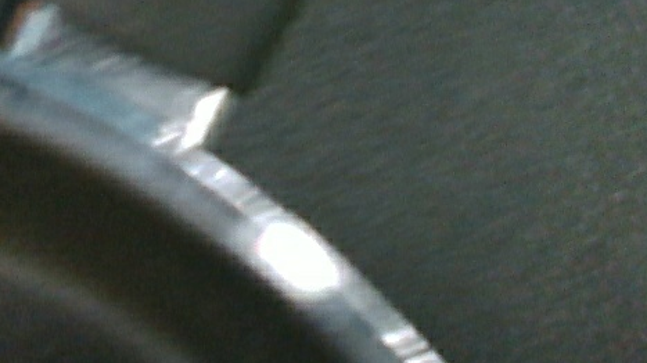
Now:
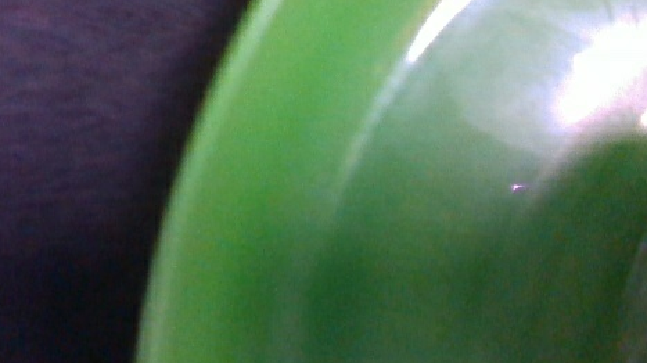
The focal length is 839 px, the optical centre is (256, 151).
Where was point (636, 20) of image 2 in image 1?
out of view
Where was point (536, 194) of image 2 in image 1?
out of view
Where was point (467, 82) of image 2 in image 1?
out of view
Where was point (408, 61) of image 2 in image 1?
out of view
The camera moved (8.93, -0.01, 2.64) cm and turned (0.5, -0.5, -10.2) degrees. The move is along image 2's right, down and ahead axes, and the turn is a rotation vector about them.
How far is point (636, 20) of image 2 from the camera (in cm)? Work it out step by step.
Match in image 1: out of view, so can't triangulate
Depth ≈ 9.5 cm
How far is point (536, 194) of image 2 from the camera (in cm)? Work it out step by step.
Match in image 1: out of view, so can't triangulate
Depth ≈ 9.6 cm
